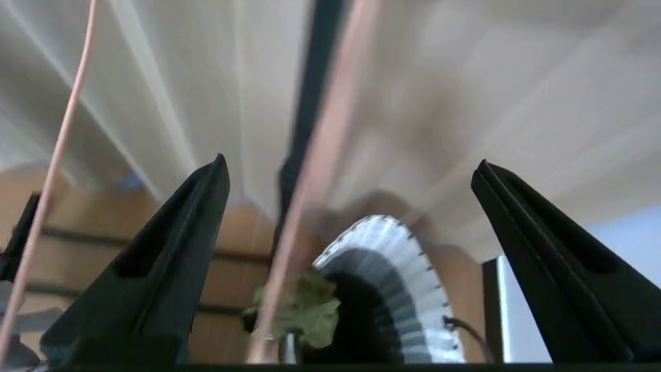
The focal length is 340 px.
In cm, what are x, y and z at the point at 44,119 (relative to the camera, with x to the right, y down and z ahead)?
(-61.0, -14.8, 71.3)

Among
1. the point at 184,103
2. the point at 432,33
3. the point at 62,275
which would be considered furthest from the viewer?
the point at 62,275

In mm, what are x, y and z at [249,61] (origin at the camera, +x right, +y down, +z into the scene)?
(-126, -202, 534)

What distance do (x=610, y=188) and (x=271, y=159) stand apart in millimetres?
767

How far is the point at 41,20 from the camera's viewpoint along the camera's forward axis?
0.501 metres

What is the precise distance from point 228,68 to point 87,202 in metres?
0.731

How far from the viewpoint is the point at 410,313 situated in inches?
29.84

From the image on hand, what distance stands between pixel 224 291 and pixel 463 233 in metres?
0.762

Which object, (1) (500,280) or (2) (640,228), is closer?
(2) (640,228)

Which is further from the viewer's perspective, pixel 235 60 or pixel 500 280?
pixel 500 280

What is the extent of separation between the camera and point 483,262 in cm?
117.0

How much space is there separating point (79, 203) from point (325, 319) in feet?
2.782

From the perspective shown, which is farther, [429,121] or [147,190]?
[147,190]

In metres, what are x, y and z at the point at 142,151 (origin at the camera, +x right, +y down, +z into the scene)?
(-0.459, -0.090, 0.823)

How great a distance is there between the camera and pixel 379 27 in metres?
0.474

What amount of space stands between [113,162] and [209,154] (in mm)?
292

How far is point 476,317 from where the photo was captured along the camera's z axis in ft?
3.617

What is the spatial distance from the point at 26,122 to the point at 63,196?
32.5cm

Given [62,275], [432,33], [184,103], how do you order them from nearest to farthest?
[432,33]
[184,103]
[62,275]

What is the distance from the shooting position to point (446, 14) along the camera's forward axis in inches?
18.09

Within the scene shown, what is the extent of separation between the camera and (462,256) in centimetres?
117.0

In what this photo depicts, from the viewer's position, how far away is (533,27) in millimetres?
472

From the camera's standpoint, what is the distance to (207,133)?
2.454ft
